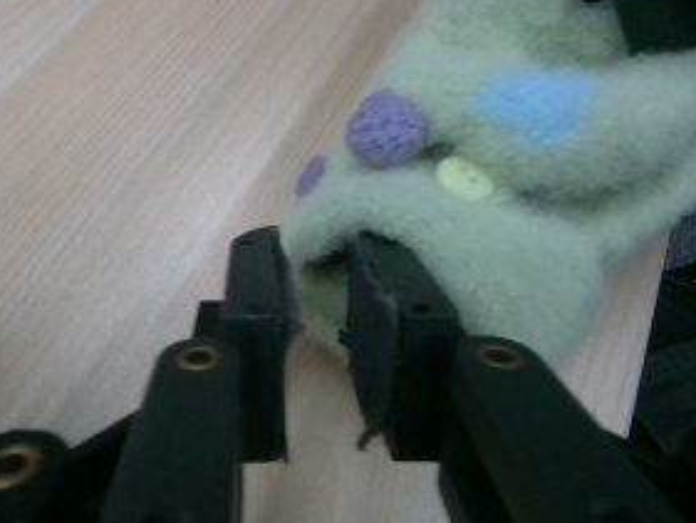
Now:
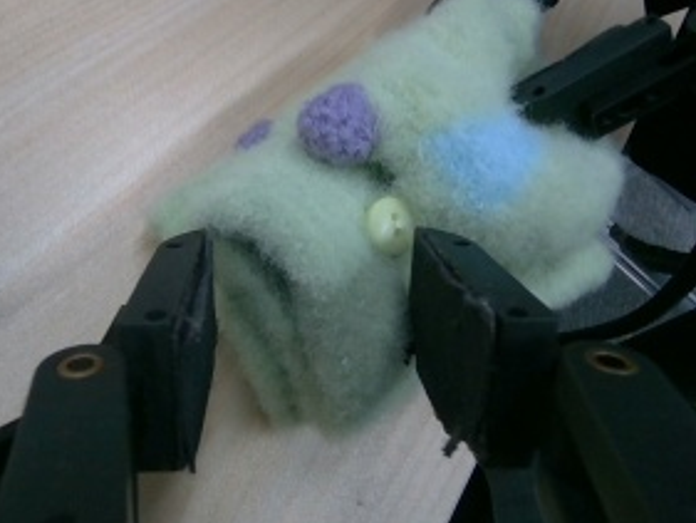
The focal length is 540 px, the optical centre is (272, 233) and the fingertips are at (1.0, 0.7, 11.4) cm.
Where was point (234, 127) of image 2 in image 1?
[284, 174]
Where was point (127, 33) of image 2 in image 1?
[165, 121]
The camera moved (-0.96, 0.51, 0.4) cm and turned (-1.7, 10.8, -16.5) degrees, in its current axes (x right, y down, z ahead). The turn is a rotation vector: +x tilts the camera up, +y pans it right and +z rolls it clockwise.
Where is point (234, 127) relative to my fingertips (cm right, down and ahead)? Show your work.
In image 1: (284, 174)
Lens distortion: small
Without the rotation = (284, 174) rotated by (1.7, -10.8, 16.5) degrees = (202, 148)
Disparity in x = 202 − 234 = -32 px
Pixels from centre = 202 − 272 = -70 px
Depth = (focal length × move right − pixels from centre × move ahead) / disparity = (540 × (-0.96) − (-70) × 0.4) / (-32) = (-518.4 − (-28)) / (-32) = -490.4 / (-32) = 15.3 cm
Right of the camera = (x − centre x) × depth / focal length = (234 − 272) × 15.3 / 540 = -1.1 cm
Down from the camera = (y − centre y) × depth / focal length = (127 − 233) × 15.3 / 540 = -3.0 cm
Offset = (right, down, depth) − fingertips = (-1.1, -3.0, 15.3) − (1.0, 0.7, 11.4) = (-2.1, -3.7, 3.9) cm
Between the fingers? no
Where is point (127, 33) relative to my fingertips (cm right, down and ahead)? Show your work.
In image 1: (165, 121)
Lens distortion: small
Without the rotation = (165, 121) rotated by (1.7, -10.8, 16.5) degrees = (96, 56)
Disparity in x = 96 − 127 = -31 px
Pixels from centre = 96 − 272 = -176 px
Depth = (focal length × move right − pixels from centre × move ahead) / disparity = (540 × (-0.96) − (-176) × 0.4) / (-31) = (-518.4 − (-70.4)) / (-31) = -448 / (-31) = 14.5 cm
Right of the camera = (x − centre x) × depth / focal length = (127 − 272) × 14.5 / 540 = -3.9 cm
Down from the camera = (y − centre y) × depth / focal length = (33 − 233) × 14.5 / 540 = -5.4 cm
Offset = (right, down, depth) − fingertips = (-3.9, -5.4, 14.5) − (1.0, 0.7, 11.4) = (-4.9, -6.1, 3.1) cm
Between the fingers? no
